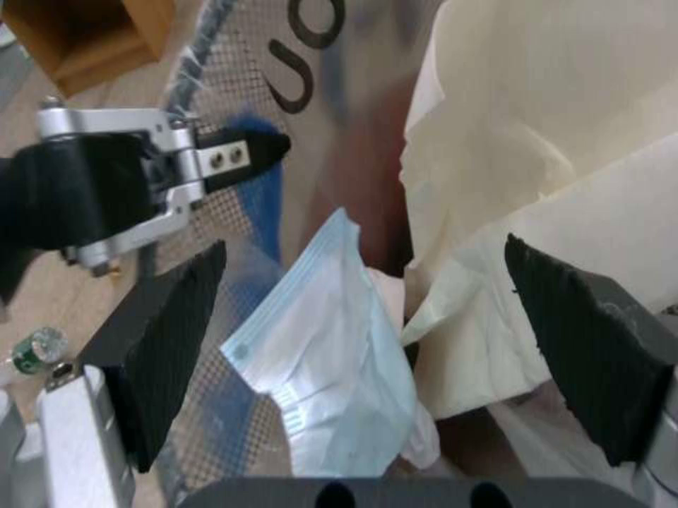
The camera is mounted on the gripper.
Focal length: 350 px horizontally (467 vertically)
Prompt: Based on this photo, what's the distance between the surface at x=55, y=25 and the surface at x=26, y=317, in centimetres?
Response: 89.9 centimetres

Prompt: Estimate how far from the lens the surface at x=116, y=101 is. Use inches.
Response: 47.0 inches

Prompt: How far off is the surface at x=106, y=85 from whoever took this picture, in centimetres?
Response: 127.5 centimetres

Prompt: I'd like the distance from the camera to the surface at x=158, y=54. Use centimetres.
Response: 125.2 centimetres

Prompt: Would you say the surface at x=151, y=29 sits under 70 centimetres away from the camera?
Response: no

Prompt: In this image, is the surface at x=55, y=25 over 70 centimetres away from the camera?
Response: yes

